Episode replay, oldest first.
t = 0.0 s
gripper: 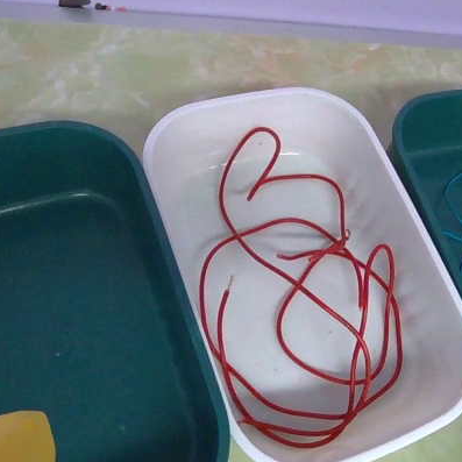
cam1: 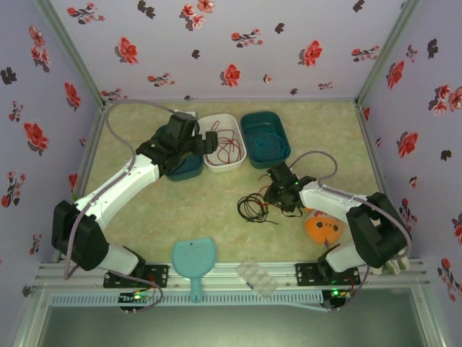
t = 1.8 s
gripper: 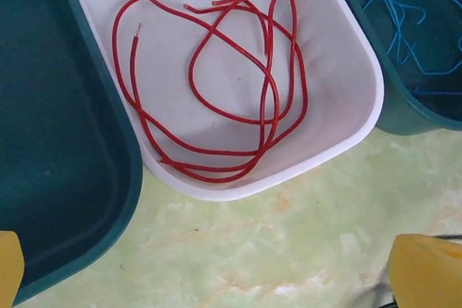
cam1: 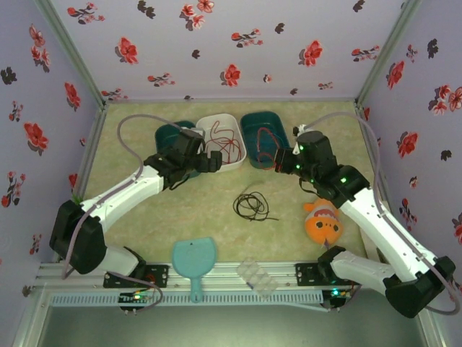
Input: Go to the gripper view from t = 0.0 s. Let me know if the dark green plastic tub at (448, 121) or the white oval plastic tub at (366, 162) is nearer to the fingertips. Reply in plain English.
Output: closer: the white oval plastic tub
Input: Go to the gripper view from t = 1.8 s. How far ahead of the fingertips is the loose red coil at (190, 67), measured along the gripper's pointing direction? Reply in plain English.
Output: Close to 190mm.
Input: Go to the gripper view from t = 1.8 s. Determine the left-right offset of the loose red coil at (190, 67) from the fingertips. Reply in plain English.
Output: Around 12mm left.
